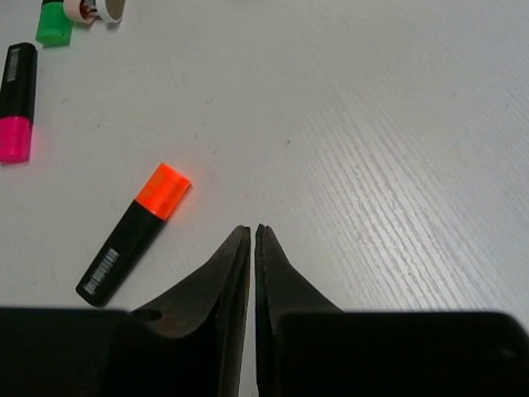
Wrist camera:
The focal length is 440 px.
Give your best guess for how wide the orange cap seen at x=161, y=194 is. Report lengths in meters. 0.026 m
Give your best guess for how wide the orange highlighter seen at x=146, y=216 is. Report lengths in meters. 0.026 m
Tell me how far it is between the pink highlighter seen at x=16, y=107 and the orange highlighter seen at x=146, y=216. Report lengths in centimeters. 15.2 cm
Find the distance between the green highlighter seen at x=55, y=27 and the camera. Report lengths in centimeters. 35.8 cm
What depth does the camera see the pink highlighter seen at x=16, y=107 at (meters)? 0.341 m
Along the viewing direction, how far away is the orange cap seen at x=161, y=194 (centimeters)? 29.6 cm
